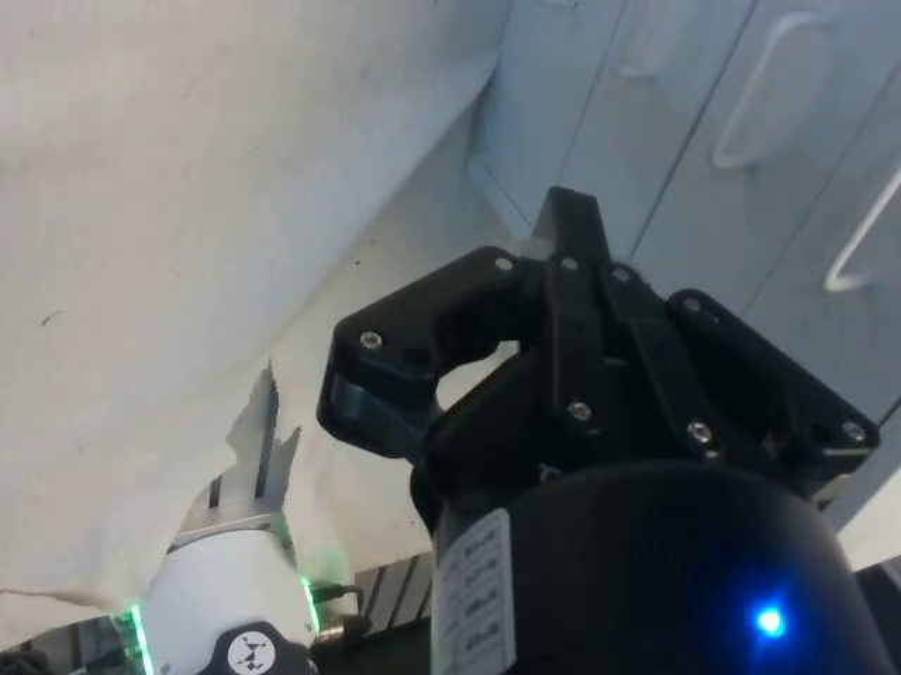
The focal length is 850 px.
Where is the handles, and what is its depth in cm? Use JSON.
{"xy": [760, 86], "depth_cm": 33.5}
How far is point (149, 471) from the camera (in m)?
0.67
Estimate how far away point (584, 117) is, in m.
0.46
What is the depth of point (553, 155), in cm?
49.0
